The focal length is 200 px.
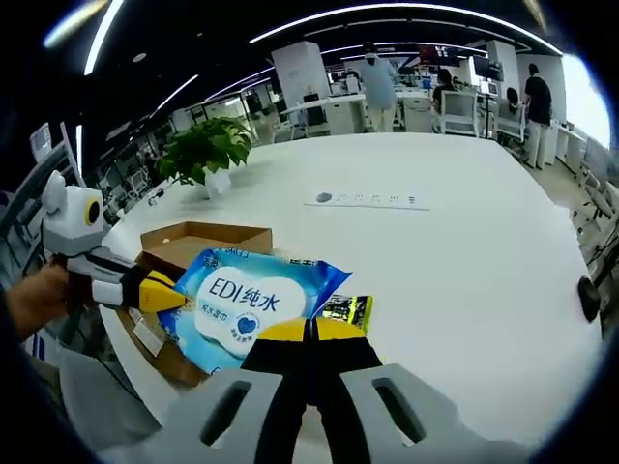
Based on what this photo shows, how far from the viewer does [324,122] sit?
440.1cm

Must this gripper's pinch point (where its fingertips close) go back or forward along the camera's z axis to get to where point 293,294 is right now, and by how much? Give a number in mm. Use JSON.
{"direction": "forward", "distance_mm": 20}

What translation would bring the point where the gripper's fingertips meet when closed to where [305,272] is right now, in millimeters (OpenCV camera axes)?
(-16, -21, 30)

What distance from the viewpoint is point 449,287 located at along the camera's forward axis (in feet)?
0.782

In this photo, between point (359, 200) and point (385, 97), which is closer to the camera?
point (359, 200)

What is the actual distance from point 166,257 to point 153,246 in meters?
0.132

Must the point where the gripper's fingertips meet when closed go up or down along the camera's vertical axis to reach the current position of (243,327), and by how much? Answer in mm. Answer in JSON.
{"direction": "down", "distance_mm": 19}

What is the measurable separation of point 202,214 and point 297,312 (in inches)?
24.25

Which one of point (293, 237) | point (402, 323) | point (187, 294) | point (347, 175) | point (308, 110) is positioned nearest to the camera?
point (187, 294)

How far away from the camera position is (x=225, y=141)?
57.7cm

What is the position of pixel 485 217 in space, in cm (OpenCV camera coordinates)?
(36.3, -2.2, 31.0)

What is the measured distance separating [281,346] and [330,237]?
0.316m

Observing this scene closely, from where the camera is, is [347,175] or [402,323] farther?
[347,175]

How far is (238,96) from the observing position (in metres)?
5.006

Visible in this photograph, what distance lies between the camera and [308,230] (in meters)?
0.419

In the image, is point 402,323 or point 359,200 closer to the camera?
point 402,323

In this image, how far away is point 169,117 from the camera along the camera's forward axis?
4.508 metres

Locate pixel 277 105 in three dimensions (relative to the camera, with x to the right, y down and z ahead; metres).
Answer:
(-0.958, -3.491, 5.010)

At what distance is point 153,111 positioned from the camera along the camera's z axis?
3.950m

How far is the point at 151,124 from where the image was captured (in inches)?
164.26

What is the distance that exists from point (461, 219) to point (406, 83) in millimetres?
5554

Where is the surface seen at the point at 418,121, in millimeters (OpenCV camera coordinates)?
(1456, -1452, 2211)

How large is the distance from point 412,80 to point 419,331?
5819 millimetres

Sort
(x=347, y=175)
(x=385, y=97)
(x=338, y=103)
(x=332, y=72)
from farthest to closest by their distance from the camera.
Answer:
(x=332, y=72)
(x=338, y=103)
(x=385, y=97)
(x=347, y=175)

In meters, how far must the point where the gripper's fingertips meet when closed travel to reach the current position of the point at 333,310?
0.152

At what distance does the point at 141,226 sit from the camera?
2.487 ft

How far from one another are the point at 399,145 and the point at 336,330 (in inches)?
30.05
